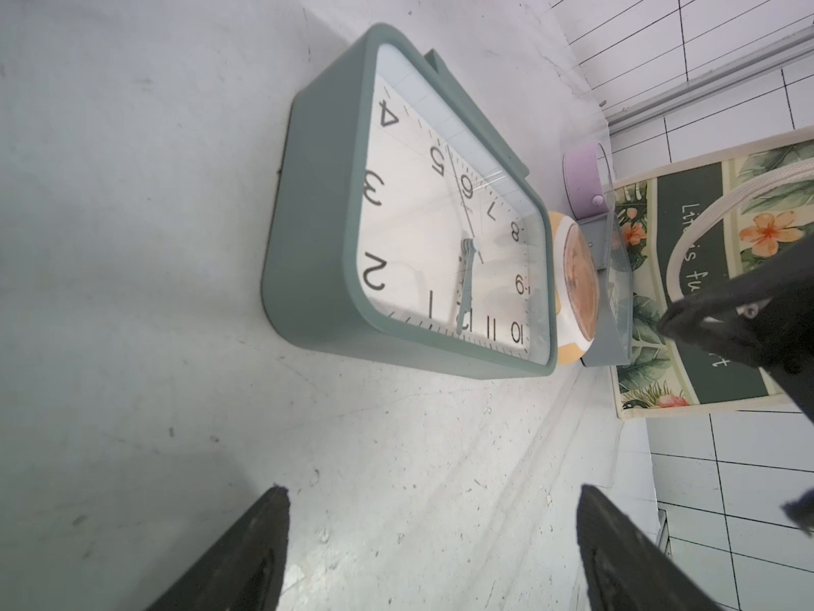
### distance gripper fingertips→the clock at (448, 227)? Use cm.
9.0 cm

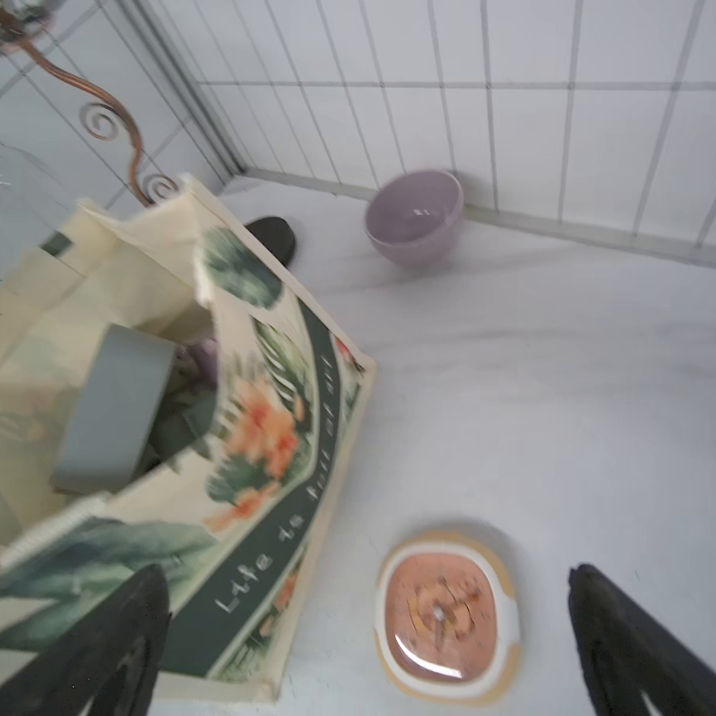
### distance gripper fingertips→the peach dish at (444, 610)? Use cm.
23.0 cm

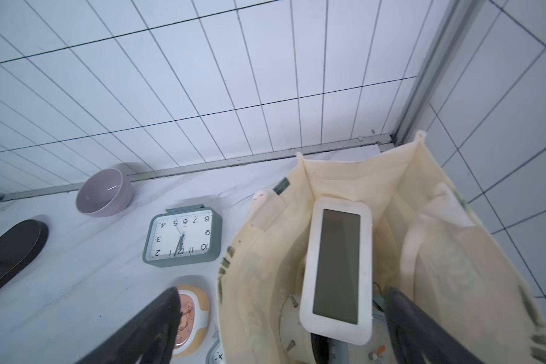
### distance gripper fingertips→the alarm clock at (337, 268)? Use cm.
14.2 cm

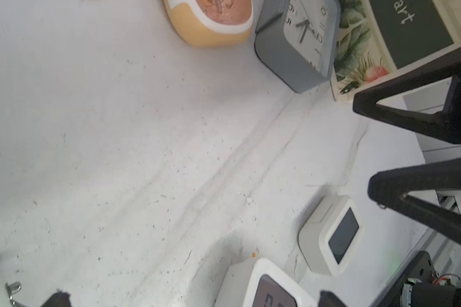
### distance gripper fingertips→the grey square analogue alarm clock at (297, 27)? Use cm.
34.7 cm

